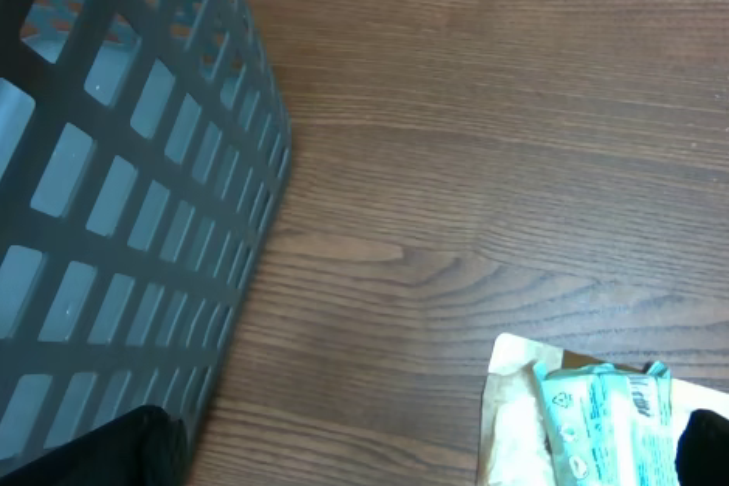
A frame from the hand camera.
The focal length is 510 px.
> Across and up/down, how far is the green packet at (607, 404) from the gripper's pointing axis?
0.108 m right, 0.127 m down
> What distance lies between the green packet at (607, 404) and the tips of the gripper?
Approximately 0.224 m
